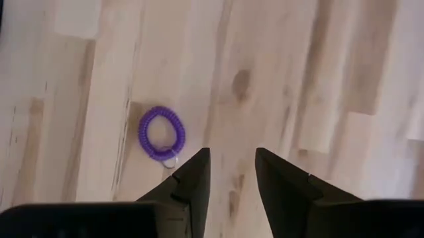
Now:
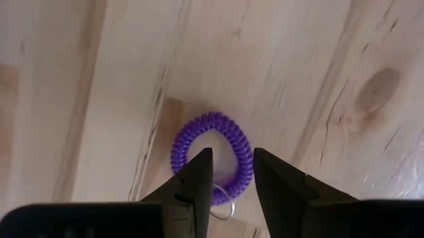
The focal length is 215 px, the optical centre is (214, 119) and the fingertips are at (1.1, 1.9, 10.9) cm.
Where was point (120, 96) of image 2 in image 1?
[105, 106]
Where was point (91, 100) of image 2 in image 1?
[87, 113]
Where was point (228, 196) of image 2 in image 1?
[174, 152]
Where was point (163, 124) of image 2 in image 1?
[131, 118]
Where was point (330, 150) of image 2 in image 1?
[225, 118]
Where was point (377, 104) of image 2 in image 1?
[242, 89]
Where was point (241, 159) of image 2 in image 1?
[178, 131]
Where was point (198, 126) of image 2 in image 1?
[150, 115]
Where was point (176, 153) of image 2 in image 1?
[141, 134]
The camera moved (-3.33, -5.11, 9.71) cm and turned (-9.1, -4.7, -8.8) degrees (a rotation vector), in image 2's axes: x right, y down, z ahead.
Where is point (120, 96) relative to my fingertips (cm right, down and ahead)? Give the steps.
Match in image 1: (105, 106)
Lens distortion: small
Without the rotation = (105, 106) rotated by (9.1, 4.7, 8.8) degrees = (129, 57)
Shift in y = 57 − 96 = -39 px
Pixels from centre = 57 − 119 = -62 px
Depth = (focal length × move down − pixels from centre × move ahead) ÷ shift = (215 × (-5.11) − (-62) × 9.71) ÷ (-39) = (-1098.65 − (-602.02)) ÷ (-39) = -496.63 ÷ (-39) = 12.7 cm
Right of the camera = (x − centre x) × depth ÷ focal length = (120 − 214) × 12.7 ÷ 215 = -5.6 cm
Down from the camera = (y − centre y) × depth ÷ focal length = (96 − 119) × 12.7 ÷ 215 = -1.4 cm
From the fingertips = (right, down, depth) − fingertips = (-5.6, -1.4, 12.7) − (1.1, 1.9, 10.9) = (-6.7, -3.3, 1.8) cm
Between the fingers? no
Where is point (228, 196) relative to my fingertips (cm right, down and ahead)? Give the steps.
Match in image 1: (174, 152)
Lens distortion: small
Without the rotation = (174, 152) rotated by (9.1, 4.7, 8.8) degrees = (190, 113)
Shift in y = 113 − 196 = -83 px
Pixels from centre = 113 − 119 = -6 px
Depth = (focal length × move down − pixels from centre × move ahead) ÷ shift = (215 × (-5.11) − (-6) × 9.71) ÷ (-83) = (-1098.65 − (-58.26)) ÷ (-83) = -1040.39 ÷ (-83) = 12.5 cm
Right of the camera = (x − centre x) × depth ÷ focal length = (228 − 214) × 12.5 ÷ 215 = 0.8 cm
Down from the camera = (y − centre y) × depth ÷ focal length = (196 − 119) × 12.5 ÷ 215 = 4.5 cm
From the fingertips = (right, down, depth) − fingertips = (0.8, 4.5, 12.5) − (1.1, 1.9, 10.9) = (-0.3, 2.6, 1.6) cm
Between the fingers? no
